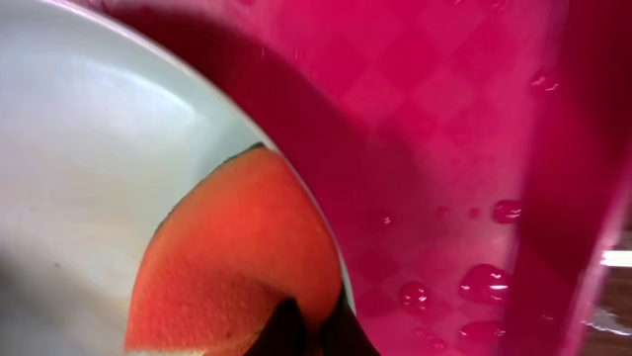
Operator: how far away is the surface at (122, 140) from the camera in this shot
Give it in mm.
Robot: Approximately 97 mm.
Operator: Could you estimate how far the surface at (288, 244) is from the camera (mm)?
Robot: Approximately 75 mm.
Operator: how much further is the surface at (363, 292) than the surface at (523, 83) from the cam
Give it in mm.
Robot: Approximately 32 mm.
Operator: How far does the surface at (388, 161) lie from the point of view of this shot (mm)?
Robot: Approximately 92 mm.
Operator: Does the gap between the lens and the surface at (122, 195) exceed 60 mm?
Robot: Yes.
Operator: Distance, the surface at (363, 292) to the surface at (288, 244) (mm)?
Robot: Approximately 49 mm.
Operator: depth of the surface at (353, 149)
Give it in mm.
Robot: Approximately 93 mm.
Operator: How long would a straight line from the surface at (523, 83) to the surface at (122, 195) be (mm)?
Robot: Approximately 121 mm.
